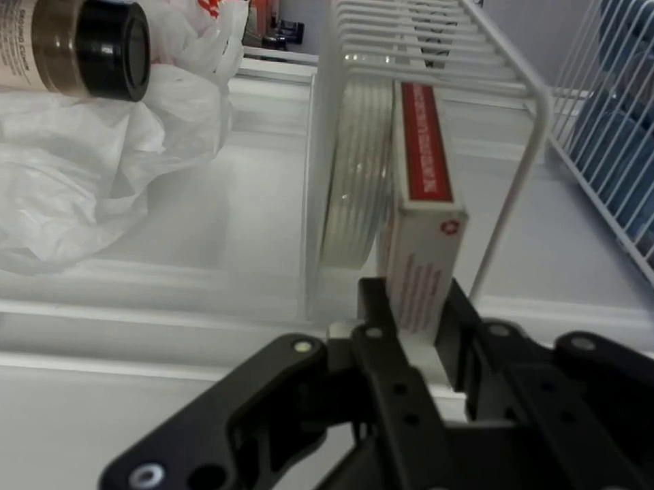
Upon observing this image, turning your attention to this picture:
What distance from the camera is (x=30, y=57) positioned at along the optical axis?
0.212 m

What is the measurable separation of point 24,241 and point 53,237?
1.4 centimetres

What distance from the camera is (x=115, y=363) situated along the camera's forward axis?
0.639 feet

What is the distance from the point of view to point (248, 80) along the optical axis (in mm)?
433

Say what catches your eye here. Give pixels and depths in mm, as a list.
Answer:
- playing-card box (426, 211): 131 mm

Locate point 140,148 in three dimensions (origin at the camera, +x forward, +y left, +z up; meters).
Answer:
(0.253, 0.095, 0.049)

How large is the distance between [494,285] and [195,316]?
0.552 feet

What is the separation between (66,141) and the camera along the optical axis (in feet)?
0.780

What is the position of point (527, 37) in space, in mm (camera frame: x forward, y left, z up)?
(1306, -518, 537)

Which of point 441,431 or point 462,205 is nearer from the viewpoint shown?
point 441,431

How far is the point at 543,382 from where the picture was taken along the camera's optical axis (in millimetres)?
99

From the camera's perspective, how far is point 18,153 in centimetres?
20.7

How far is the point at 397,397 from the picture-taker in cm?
9.4

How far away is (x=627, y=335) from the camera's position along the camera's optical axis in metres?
0.261

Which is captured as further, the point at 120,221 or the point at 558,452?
the point at 120,221

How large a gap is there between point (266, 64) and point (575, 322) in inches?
12.74

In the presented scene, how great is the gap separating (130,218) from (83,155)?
3.7 centimetres

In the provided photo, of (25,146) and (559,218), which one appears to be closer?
(25,146)
